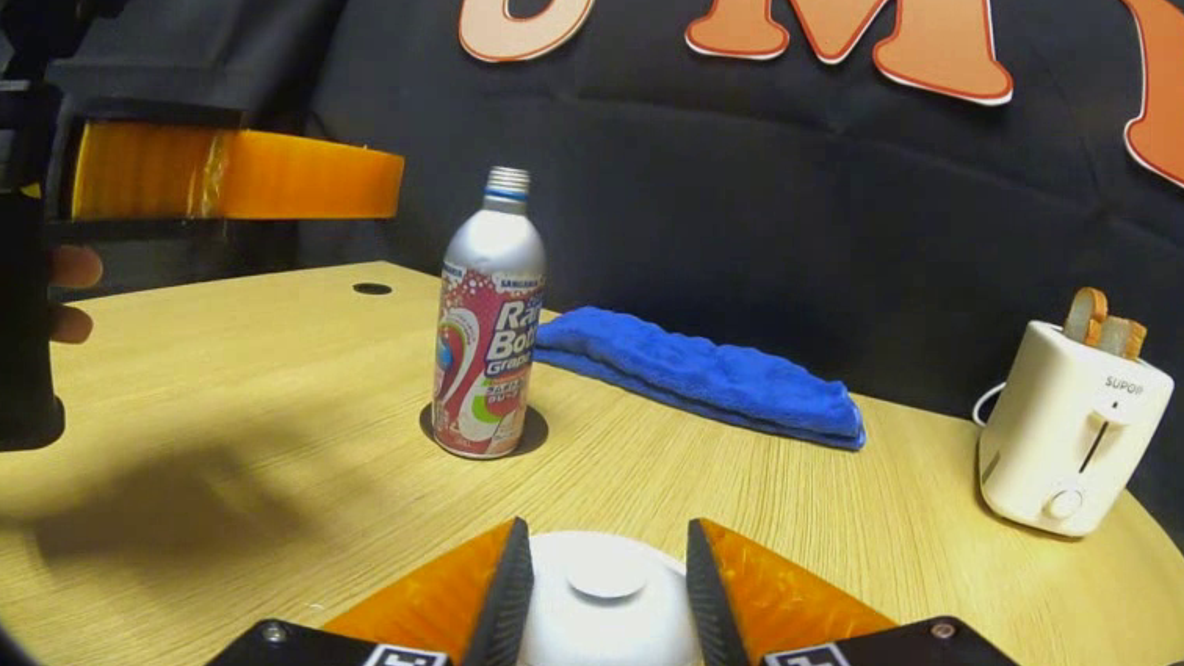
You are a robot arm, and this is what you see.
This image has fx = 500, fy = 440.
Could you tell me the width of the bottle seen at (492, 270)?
6.1cm

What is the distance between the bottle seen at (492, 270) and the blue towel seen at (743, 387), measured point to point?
29.4cm

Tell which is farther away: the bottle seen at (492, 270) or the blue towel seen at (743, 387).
the blue towel

